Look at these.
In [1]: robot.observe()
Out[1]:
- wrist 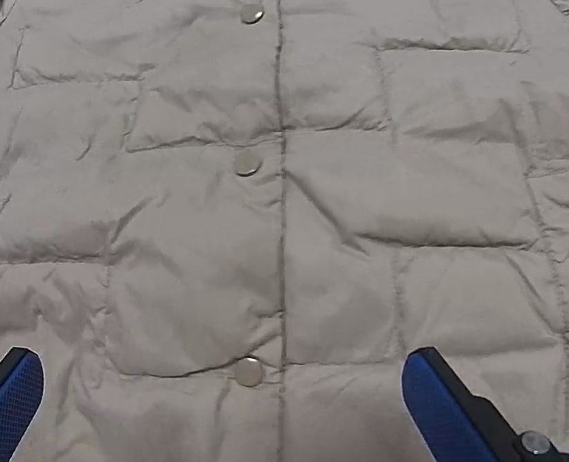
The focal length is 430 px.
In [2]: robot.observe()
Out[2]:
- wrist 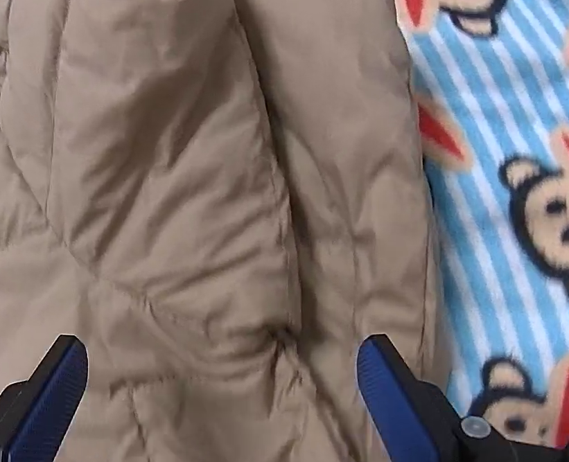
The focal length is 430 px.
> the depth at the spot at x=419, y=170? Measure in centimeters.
14.6 centimeters.
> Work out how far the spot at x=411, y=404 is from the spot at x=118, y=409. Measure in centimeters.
10.9 centimeters.
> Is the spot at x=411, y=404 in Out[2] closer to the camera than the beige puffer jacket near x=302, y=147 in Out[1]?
Yes.
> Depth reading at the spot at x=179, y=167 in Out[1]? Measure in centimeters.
21.4 centimeters.
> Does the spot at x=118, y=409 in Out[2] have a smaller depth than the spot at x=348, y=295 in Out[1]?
Yes.
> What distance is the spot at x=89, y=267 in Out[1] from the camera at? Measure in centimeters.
20.3 centimeters.
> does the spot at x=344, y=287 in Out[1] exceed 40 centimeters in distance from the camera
No.
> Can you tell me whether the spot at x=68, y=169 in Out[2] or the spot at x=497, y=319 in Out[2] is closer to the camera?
The spot at x=68, y=169 in Out[2].
